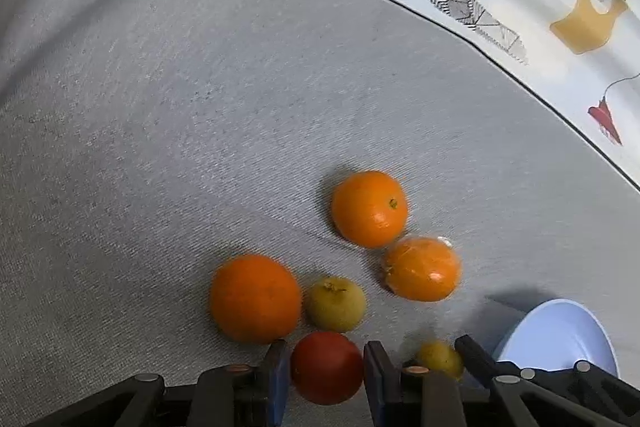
Operator: Let me know the depth of the red round fruit at pixel (326, 361). Use a full sentence.
Robot: The red round fruit at pixel (326, 361) is at a depth of 14.5cm.
Operator: Give your best guess for how wide the orange fruit at pixel (254, 293) is. Use a full sentence.
Robot: Measured across, the orange fruit at pixel (254, 293) comes to 3.9cm.
Operator: Could you work out the distance between the red round fruit at pixel (326, 361) and the orange fruit at pixel (254, 293)? Use a full sentence.
Robot: Taking depth into account, the red round fruit at pixel (326, 361) and the orange fruit at pixel (254, 293) are 4.2cm apart.
Operator: Where along the depth axis is the orange fruit at pixel (254, 293), counting from the camera? Use a full sentence.
Robot: The estimated depth of the orange fruit at pixel (254, 293) from the camera is 16.6cm.
